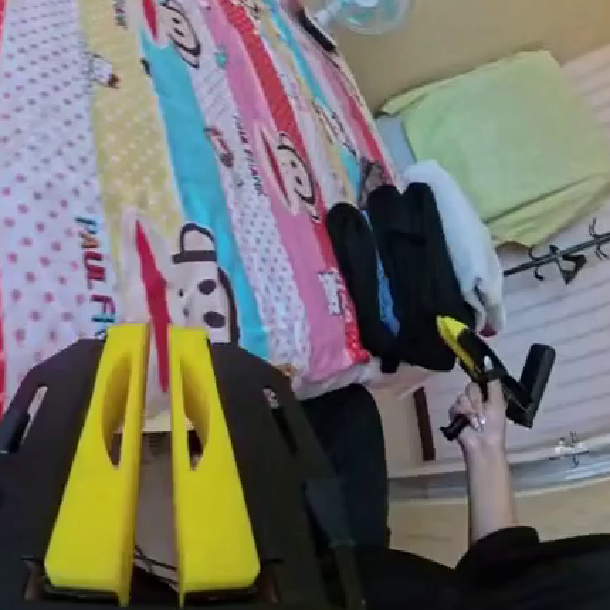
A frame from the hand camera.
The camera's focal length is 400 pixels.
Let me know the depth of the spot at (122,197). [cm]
approximately 46.3 cm
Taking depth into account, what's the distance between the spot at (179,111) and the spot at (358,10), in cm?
approximately 159.9 cm
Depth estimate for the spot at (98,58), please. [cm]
approximately 51.2 cm
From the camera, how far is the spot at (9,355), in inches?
approximately 11.2 in
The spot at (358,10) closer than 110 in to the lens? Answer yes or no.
yes
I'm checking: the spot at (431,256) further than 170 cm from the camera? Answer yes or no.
no
